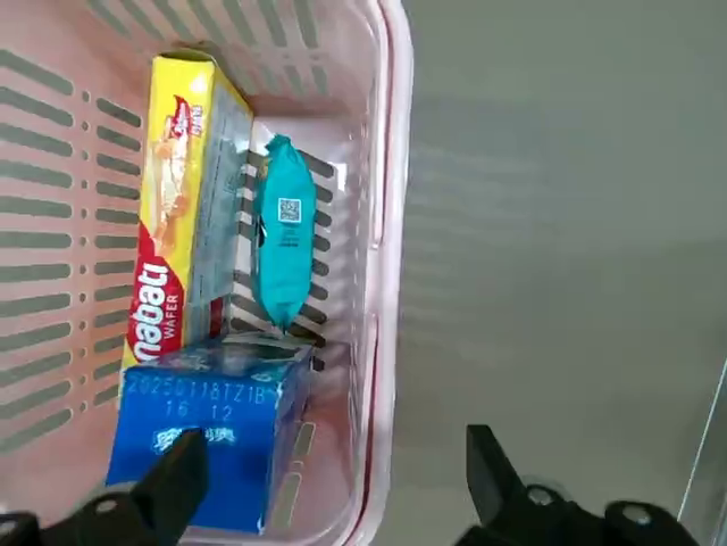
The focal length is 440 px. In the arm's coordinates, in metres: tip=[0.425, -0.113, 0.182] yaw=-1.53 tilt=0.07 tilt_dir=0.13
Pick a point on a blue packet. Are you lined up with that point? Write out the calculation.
Blue packet: at (239, 387)
Going straight down, the gripper lands at: (351, 369)
Gap right in the image ≈ -0.037 m
Gap up in the image ≈ 0.014 m, ignoring height (the point only appears below the landing spot because of the viewpoint)
Image right, in the arm's axes = (cos(yaw), sin(yaw)) = (cos(-1.53), sin(-1.53)) = (0.041, -0.999)
Image up, in the arm's axes = (-sin(yaw), cos(yaw)) = (0.999, 0.041)
Move = gap right × image right + gap up × image up = -0.037 × (0.041, -0.999) + 0.014 × (0.999, 0.041) = (0.012, 0.038) m
New position = tip + move = (0.425, -0.113) + (0.012, 0.038) = (0.437, -0.075) m
Distance to move = √(0.012² + 0.038²) = 0.040 m
Lined up (within 0.02 m)? 0.040 ≥ 0.02, so no
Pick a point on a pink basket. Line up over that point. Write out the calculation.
Pink basket: at (322, 67)
Going straight down, the gripper lands at: (351, 369)
Gap right in the image ≈ -0.017 m
Gap up in the image ≈ 0.172 m
Image right, in the arm's axes = (cos(yaw), sin(yaw)) = (cos(-1.53), sin(-1.53)) = (0.041, -0.999)
Image up, in the arm's axes = (-sin(yaw), cos(yaw)) = (0.999, 0.041)
Move = gap right × image right + gap up × image up = -0.017 × (0.041, -0.999) + 0.172 × (0.999, 0.041) = (0.171, 0.024) m
New position = tip + move = (0.425, -0.113) + (0.171, 0.024) = (0.596, -0.089) m
Distance to move = √(0.171² + 0.024²) = 0.173 m
Lined up already (within 0.02 m)? 0.173 ≥ 0.02, so no
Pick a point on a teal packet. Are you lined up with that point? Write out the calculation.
Teal packet: at (286, 188)
Going straight down, the gripper lands at: (351, 369)
Gap right in the image ≈ -0.042 m
Gap up in the image ≈ 0.104 m
Image right, in the arm's axes = (cos(yaw), sin(yaw)) = (cos(-1.53), sin(-1.53)) = (0.041, -0.999)
Image up, in the arm's axes = (-sin(yaw), cos(yaw)) = (0.999, 0.041)
Move = gap right × image right + gap up × image up = -0.042 × (0.041, -0.999) + 0.104 × (0.999, 0.041) = (0.102, 0.046) m
New position = tip + move = (0.425, -0.113) + (0.102, 0.046) = (0.527, -0.067) m
Distance to move = √(0.102² + 0.046²) = 0.112 m
Lined up (within 0.02 m)? 0.112 ≥ 0.02, so no
